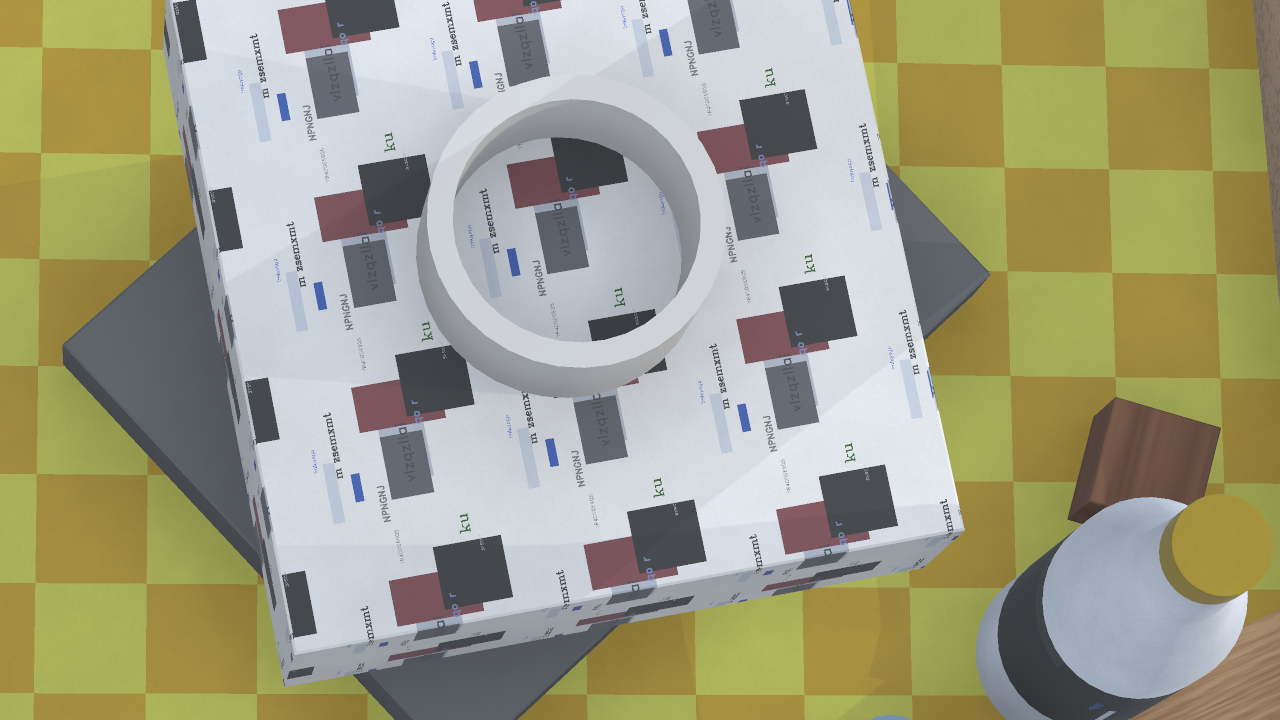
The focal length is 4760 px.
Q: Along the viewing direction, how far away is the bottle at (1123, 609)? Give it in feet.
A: 4.7 feet
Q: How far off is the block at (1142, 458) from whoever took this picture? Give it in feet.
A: 5.2 feet
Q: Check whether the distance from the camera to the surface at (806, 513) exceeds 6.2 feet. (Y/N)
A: N
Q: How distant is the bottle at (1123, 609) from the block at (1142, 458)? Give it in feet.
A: 0.5 feet
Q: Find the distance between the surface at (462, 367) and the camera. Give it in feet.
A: 4.9 feet
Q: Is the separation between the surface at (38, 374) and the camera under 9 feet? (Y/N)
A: Y
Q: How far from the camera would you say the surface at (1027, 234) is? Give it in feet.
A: 5.4 feet
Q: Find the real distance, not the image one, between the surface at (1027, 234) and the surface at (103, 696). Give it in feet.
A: 1.2 feet
